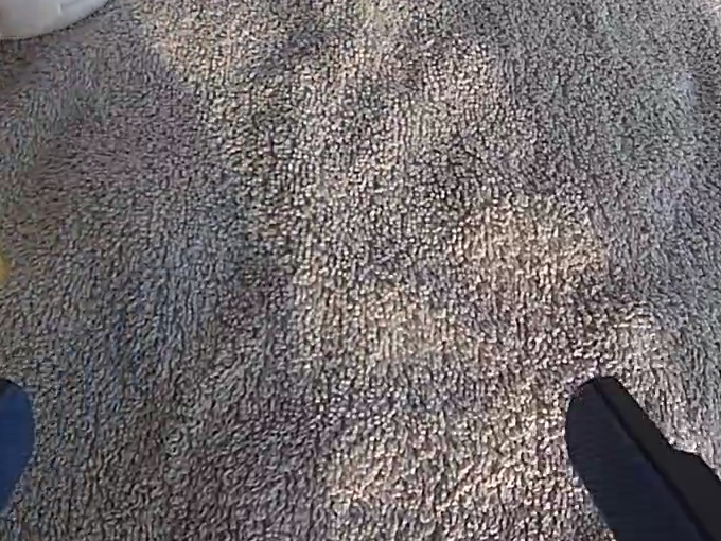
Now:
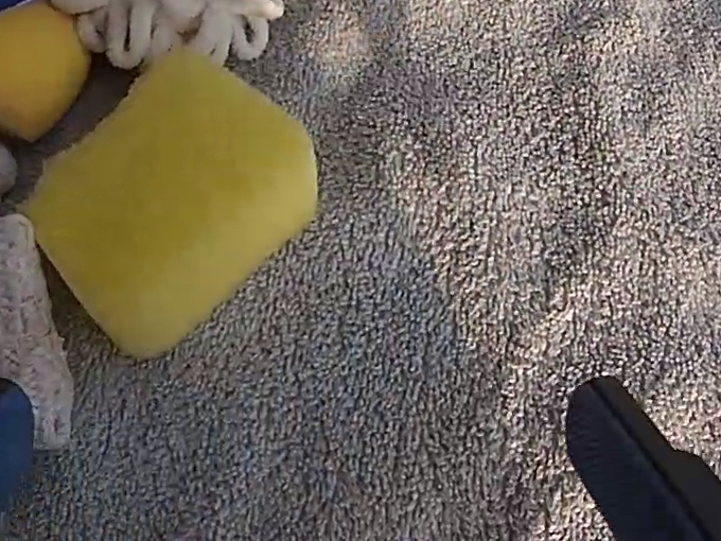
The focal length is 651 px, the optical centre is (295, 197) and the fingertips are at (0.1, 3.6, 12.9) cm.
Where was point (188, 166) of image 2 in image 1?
out of view
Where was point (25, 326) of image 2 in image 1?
out of view
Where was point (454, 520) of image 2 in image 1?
out of view
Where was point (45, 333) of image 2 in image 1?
out of view
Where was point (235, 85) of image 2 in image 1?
out of view
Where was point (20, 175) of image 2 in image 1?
out of view
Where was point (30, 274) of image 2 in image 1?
out of view
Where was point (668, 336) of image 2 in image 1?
[352, 390]
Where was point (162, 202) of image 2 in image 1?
out of view
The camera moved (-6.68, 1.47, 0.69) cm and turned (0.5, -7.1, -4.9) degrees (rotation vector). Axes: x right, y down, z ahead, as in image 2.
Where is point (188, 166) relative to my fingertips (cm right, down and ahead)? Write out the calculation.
Match in image 1: out of view, so can't triangulate
Estimated depth ≈ 14.9 cm
Right of the camera = (x - centre x) * depth / focal length = (188 - 295) * 14.9 / 651 = -2.4 cm
Down from the camera = (y - centre y) * depth / focal length = (166 - 197) * 14.9 / 651 = -0.7 cm
From the fingertips = (right, down, depth) - fingertips = (-2.4, -0.7, 14.9) - (0.1, 3.6, 12.9) = (-2.5, -4.3, 2.0) cm
Would closing now pinch that exact spot? no
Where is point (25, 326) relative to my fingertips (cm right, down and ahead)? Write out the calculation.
Match in image 1: out of view, so can't triangulate
Estimated depth ≈ 13.5 cm
Right of the camera ≈ -6.0 cm
Down from the camera ≈ 2.9 cm
From the fingertips = (right, down, depth) - fingertips = (-6.0, 2.9, 13.5) - (0.1, 3.6, 12.9) = (-6.1, -0.7, 0.6) cm
Would closing now pinch that exact spot? no
